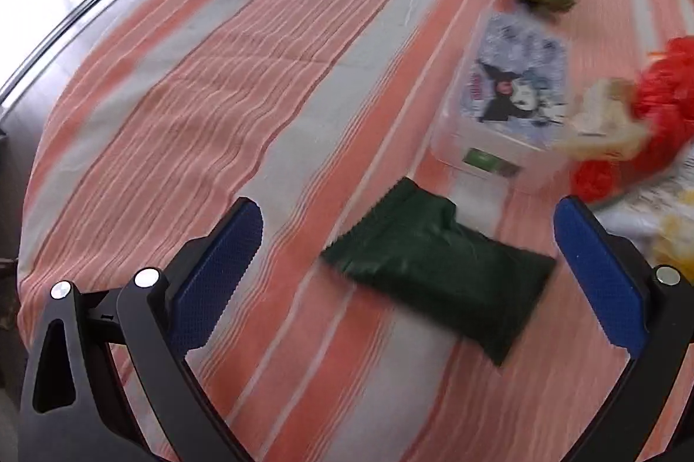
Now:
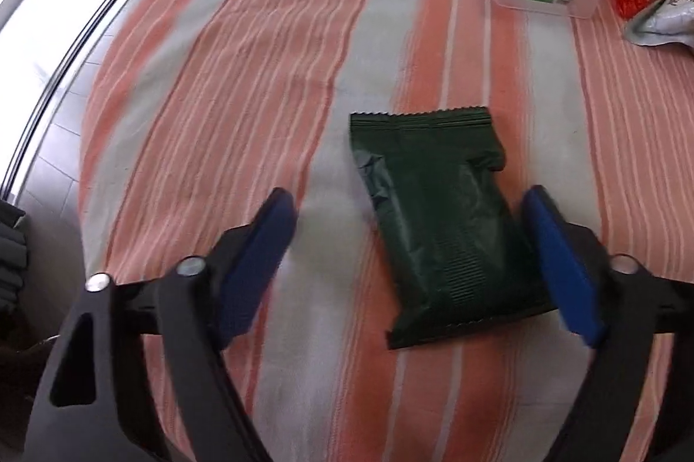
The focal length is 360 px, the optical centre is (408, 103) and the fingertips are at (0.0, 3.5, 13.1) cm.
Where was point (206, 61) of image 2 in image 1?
[144, 124]
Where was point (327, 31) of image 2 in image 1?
[249, 136]
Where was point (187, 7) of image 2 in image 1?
[151, 52]
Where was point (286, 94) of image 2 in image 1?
[195, 191]
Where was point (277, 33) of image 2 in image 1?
[208, 120]
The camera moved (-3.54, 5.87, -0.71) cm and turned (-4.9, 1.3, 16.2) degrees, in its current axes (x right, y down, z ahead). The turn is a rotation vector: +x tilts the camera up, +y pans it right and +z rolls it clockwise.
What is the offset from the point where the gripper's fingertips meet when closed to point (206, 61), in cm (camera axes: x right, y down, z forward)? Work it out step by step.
In image 1: (144, 124)
Lens distortion: too large to triangulate
Estimated depth ≈ 16.0 cm
Right of the camera ≈ -10.1 cm
Down from the camera ≈ -2.1 cm
Offset = (right, down, depth) − fingertips = (-10.1, -2.1, 16.0) − (0.0, 3.5, 13.1) = (-10.1, -5.6, 2.9) cm
If I closed now, would that point be between the fingertips? no
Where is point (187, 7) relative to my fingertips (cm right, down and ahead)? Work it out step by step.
In image 1: (151, 52)
Lens distortion: too large to triangulate
Estimated depth ≈ 18.5 cm
Right of the camera ≈ -13.6 cm
Down from the camera ≈ -5.9 cm
Offset = (right, down, depth) − fingertips = (-13.6, -5.9, 18.5) − (0.0, 3.5, 13.1) = (-13.6, -9.4, 5.4) cm
If I closed now, would that point be between the fingertips? no
